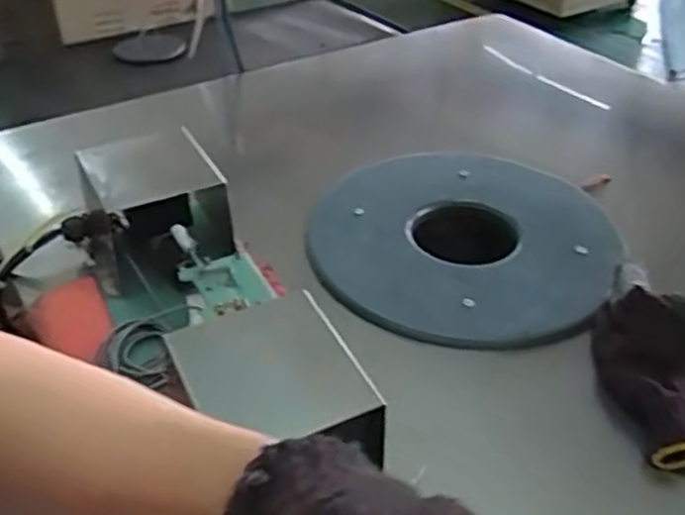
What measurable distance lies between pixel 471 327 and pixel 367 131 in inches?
31.62

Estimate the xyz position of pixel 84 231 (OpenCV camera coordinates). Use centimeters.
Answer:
(-24.9, -2.5, 69.8)

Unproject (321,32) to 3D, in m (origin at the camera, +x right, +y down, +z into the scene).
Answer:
(-0.048, -0.509, 1.632)

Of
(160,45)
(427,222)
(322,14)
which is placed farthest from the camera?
(322,14)

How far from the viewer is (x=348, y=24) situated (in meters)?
1.650

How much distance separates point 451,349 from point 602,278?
0.535 ft

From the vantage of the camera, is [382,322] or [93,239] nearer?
[382,322]

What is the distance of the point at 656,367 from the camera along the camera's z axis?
56.2 cm

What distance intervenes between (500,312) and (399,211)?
0.575 feet

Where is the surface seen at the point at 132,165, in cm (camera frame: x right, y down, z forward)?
(-31.5, -13.7, 108.2)

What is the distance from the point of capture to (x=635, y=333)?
58.7 centimetres

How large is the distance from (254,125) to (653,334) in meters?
0.996

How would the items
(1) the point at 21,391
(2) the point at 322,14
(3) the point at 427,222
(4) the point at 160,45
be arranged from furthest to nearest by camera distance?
(2) the point at 322,14 > (4) the point at 160,45 > (3) the point at 427,222 > (1) the point at 21,391

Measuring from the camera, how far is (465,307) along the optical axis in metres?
0.654

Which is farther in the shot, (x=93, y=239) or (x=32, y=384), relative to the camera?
(x=93, y=239)

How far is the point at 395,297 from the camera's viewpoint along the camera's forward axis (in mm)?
659

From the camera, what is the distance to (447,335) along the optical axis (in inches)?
24.73

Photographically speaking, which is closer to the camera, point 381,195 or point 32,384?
point 32,384

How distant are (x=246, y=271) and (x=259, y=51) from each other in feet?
3.454

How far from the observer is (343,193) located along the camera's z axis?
790mm

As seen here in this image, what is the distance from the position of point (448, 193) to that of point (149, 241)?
0.322 meters

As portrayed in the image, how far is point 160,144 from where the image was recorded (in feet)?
3.558

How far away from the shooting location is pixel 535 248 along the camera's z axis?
0.739 meters
